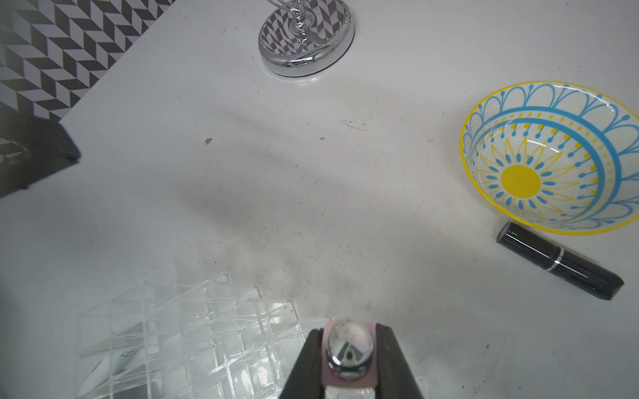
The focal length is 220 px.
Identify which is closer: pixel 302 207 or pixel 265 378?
pixel 265 378

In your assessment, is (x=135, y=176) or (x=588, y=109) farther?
(x=135, y=176)

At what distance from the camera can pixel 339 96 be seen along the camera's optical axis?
0.286m

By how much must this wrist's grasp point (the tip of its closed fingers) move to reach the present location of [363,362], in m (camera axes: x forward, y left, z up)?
(-0.023, -0.003, 0.005)

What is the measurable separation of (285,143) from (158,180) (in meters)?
0.180

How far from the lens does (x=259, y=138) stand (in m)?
0.288

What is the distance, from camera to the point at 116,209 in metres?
0.291

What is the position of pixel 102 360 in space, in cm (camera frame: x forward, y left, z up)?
(22.2, 23.6, -14.1)

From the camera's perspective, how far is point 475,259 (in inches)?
7.53

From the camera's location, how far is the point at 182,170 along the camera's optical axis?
294 mm

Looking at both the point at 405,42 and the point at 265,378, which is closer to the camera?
the point at 265,378

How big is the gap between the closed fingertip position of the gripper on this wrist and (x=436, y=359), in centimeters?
12.0

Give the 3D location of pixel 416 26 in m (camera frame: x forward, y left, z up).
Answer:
(0.307, -0.109, 0.236)

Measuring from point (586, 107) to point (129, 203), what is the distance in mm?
481

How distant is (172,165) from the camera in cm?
30.1

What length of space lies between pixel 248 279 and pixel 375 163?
17.3 centimetres

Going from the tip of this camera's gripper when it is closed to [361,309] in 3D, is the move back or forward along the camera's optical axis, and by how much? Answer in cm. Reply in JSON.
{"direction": "forward", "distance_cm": 10.0}

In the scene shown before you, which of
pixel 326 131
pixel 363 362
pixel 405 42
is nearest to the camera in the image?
pixel 363 362

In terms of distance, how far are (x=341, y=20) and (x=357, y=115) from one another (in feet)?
0.491

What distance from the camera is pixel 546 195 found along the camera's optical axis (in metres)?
0.186

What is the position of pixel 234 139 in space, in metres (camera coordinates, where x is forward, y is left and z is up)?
(0.295, 0.136, 0.087)

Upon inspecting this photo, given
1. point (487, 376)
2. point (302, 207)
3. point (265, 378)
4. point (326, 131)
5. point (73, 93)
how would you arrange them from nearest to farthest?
point (487, 376) → point (265, 378) → point (302, 207) → point (326, 131) → point (73, 93)

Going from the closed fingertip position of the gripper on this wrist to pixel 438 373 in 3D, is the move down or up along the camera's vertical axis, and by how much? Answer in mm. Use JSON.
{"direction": "down", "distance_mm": 66}

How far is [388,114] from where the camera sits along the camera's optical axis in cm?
26.2

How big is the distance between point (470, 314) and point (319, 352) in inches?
6.15

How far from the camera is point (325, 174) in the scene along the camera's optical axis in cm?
24.9
